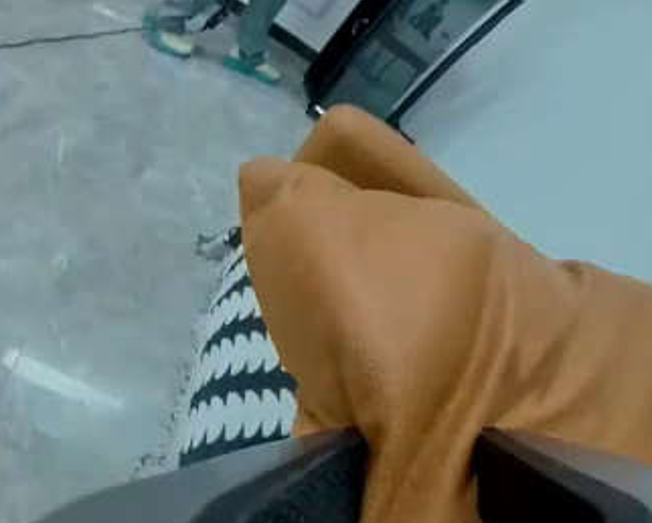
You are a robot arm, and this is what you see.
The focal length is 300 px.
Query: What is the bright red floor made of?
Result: The floor is grey, not red; its material isn't certain.
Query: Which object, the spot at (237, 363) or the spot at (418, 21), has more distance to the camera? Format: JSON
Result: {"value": "spot at (418, 21)"}
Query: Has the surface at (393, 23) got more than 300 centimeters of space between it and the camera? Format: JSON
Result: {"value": false}
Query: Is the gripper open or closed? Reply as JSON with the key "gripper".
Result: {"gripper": "open"}
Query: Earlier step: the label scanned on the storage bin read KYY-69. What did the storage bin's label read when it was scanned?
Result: The storage bin's label read KYY-69.
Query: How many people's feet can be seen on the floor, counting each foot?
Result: Two feet
